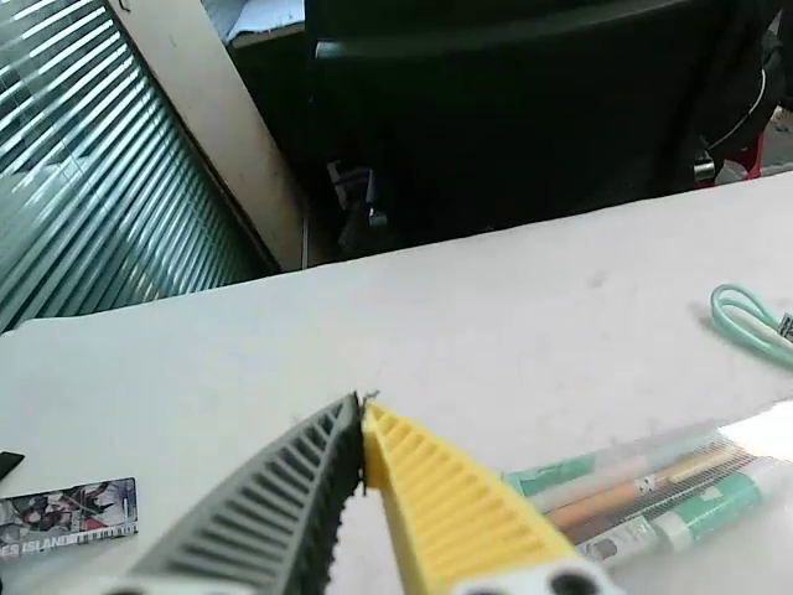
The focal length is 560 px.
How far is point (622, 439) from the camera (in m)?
0.366
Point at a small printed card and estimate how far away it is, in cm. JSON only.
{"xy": [45, 521], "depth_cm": 40.2}
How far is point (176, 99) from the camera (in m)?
0.986
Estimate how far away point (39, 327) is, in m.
0.611
